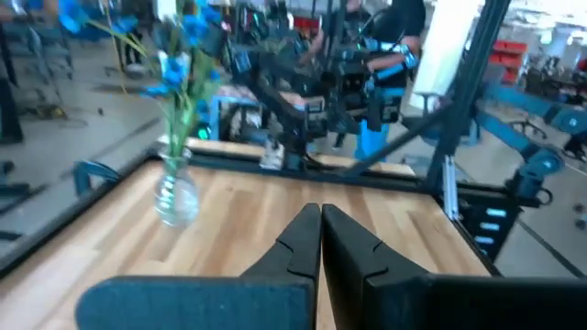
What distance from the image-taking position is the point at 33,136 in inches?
111.20

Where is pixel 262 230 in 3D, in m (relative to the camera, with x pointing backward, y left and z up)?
(-0.553, 0.061, -0.117)

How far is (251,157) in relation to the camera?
80.4cm

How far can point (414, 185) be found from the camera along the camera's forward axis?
771 mm

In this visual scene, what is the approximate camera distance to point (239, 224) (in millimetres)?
562

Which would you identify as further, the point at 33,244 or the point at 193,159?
the point at 193,159

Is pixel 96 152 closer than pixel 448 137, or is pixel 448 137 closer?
pixel 448 137

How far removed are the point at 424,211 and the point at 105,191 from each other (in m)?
0.684

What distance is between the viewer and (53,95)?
3818 millimetres

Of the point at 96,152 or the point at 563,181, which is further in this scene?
the point at 563,181

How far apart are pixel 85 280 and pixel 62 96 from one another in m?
4.685

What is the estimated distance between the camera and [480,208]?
2.520ft

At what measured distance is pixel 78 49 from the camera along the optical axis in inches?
190.66

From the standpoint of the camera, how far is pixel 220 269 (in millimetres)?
452

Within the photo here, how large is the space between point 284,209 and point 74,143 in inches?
118.94

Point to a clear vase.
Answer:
(176, 198)

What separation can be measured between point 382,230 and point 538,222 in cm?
269.7

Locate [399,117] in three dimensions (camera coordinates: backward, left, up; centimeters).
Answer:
(-57.3, -20.0, 9.6)
